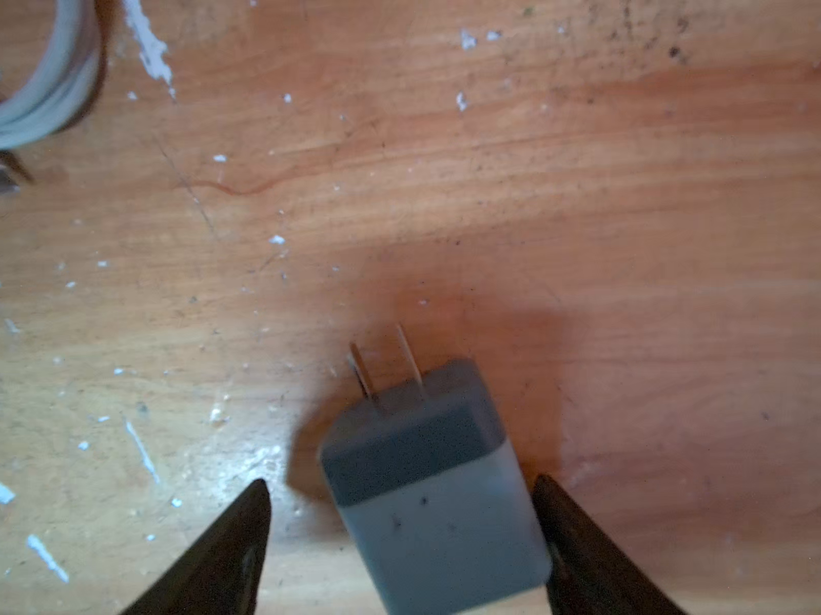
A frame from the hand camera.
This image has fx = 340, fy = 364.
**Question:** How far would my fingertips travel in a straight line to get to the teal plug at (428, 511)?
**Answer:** Roughly 25 millimetres.

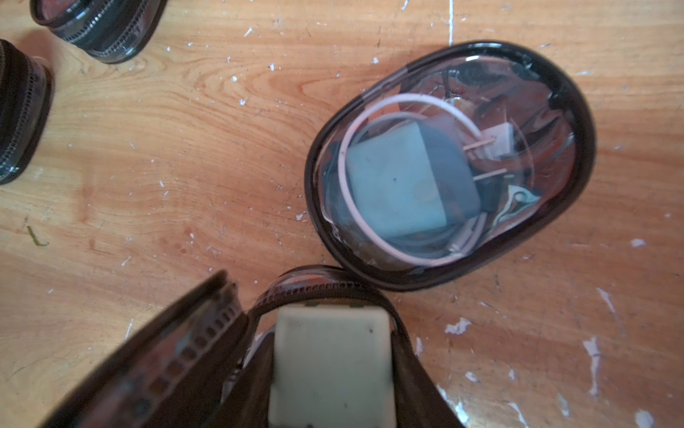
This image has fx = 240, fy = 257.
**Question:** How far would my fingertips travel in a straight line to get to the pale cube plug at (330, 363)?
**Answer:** Roughly 19 millimetres.

